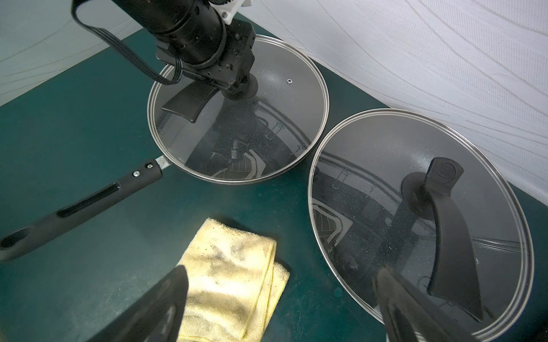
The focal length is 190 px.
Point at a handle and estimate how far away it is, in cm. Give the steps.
Position in the image: (189, 103)
Opposite edges: (178, 115), (202, 82)
Size in pixels = √((202 - 178)² + (115 - 82)²) = 41 px
Actual size ≈ 5.0 cm
Depth = focal length × actual size / size in pixels = 190 × 5.0 / 41 = 23.2 cm
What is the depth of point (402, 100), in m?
0.445
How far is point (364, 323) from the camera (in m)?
0.288
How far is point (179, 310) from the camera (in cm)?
9.1
